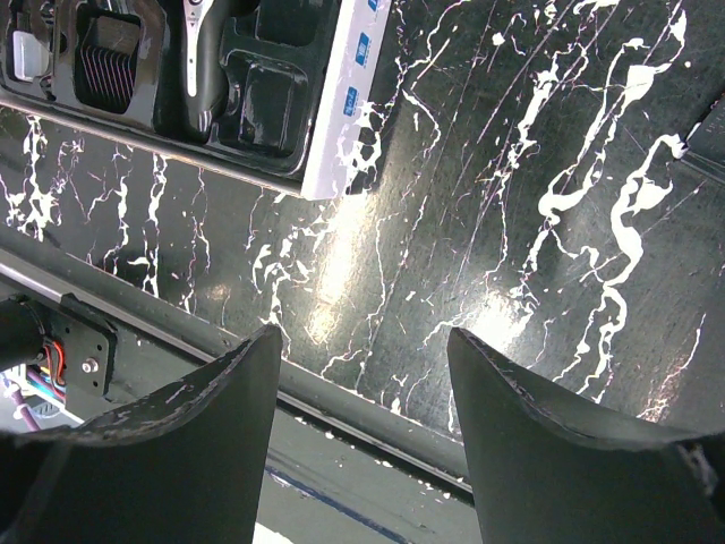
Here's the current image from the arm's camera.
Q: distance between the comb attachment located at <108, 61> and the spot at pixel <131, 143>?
Straight line: 57mm.

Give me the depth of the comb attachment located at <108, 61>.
About 289mm from the camera.

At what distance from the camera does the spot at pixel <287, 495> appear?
Close to 376mm.

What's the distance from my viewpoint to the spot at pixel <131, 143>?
Approximately 286mm.

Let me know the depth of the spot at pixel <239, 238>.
That's 342mm.

